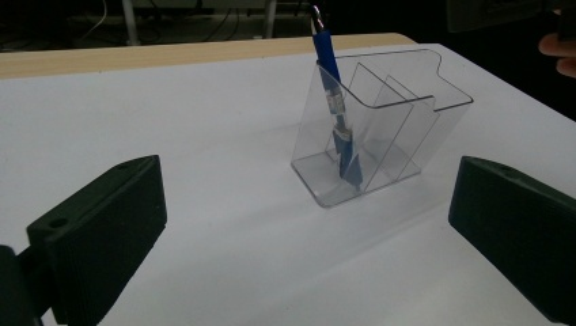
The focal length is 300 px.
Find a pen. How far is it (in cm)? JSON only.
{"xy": [348, 163], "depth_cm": 20.9}
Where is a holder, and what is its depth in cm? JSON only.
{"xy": [405, 105], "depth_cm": 18.7}
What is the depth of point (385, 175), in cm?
25.3
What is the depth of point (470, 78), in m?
0.495
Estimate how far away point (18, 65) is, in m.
0.334
